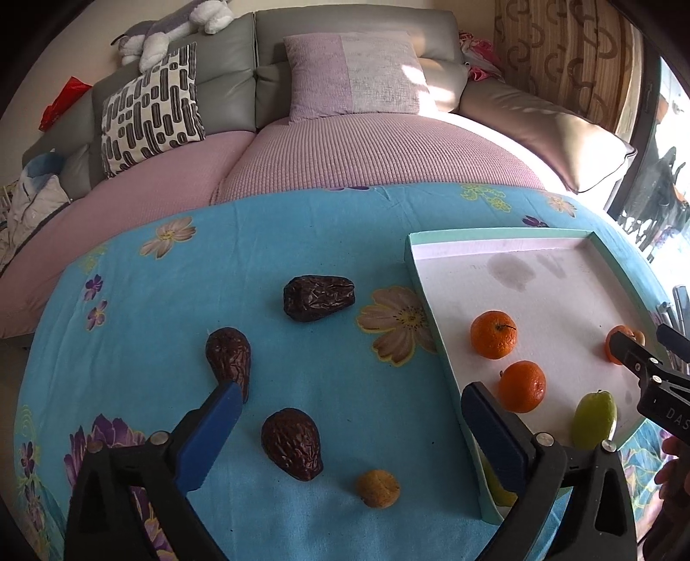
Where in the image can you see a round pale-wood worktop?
Not in frame

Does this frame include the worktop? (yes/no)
Yes

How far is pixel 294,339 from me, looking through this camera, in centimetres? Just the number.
19.8

